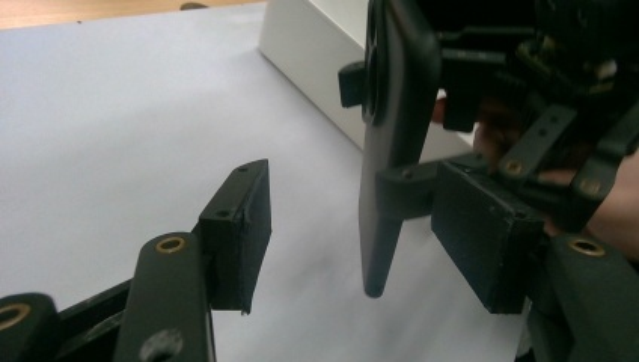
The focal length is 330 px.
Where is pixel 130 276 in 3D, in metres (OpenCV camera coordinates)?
(-0.121, 0.061, 0.208)

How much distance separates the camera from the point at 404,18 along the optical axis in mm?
100

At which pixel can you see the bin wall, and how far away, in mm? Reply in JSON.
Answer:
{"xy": [302, 52], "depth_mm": 349}

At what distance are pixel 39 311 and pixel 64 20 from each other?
0.394 meters

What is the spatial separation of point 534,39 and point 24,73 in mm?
356

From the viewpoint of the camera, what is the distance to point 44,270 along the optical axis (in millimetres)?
192

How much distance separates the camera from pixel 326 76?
34.3 centimetres

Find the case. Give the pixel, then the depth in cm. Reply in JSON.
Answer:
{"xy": [392, 136], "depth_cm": 13.1}

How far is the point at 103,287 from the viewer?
0.652 feet

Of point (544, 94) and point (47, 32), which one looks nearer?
point (544, 94)

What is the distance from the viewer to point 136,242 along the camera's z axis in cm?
22.1

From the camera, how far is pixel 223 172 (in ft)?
0.914

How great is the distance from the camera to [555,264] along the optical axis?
63 mm

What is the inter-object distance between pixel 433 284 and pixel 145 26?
0.388 meters

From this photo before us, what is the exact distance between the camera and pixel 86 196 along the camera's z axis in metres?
0.224

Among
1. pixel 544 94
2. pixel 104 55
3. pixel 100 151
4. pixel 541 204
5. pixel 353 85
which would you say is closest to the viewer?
pixel 541 204

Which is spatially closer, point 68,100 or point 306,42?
point 68,100

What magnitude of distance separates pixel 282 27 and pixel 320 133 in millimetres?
120

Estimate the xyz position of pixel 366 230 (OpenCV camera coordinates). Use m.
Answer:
(0.027, 0.027, 0.185)
